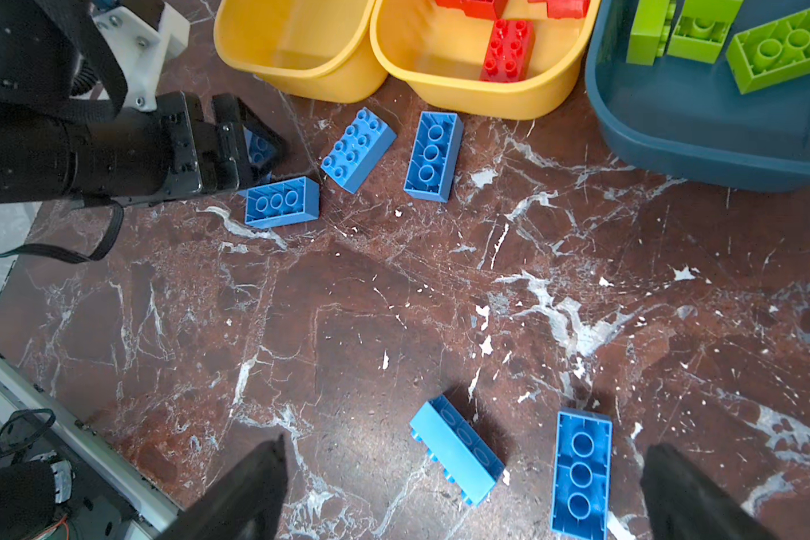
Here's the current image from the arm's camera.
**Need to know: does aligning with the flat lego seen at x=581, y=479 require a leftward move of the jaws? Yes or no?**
No

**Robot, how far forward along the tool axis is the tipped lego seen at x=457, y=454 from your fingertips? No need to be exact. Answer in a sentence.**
The gripper's remaining advance to be level with the tipped lego seen at x=457, y=454 is 101 mm.

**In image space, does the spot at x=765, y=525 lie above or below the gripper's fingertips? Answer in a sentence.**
The spot at x=765, y=525 appears below the gripper's fingertips in the image.

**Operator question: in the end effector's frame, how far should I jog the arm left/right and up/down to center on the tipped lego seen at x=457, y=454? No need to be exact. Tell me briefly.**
The gripper should go 1 mm right and 139 mm down.

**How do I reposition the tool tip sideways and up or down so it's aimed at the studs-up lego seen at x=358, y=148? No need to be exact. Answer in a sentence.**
The horizontal and vertical correction to target the studs-up lego seen at x=358, y=148 is 83 mm left and 3 mm up.

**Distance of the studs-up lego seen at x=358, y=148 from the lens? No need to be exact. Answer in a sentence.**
Looking through the camera, the studs-up lego seen at x=358, y=148 is about 333 mm away.

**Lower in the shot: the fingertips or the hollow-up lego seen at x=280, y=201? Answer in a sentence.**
The fingertips are lower in the shot.

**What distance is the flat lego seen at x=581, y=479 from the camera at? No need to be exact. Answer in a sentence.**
In camera coordinates, the flat lego seen at x=581, y=479 has a depth of 236 mm.

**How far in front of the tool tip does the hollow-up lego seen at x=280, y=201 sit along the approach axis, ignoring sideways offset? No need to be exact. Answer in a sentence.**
The forward offset of the hollow-up lego seen at x=280, y=201 from the gripper's fingertips along the gripper's pointing direction is 265 mm.

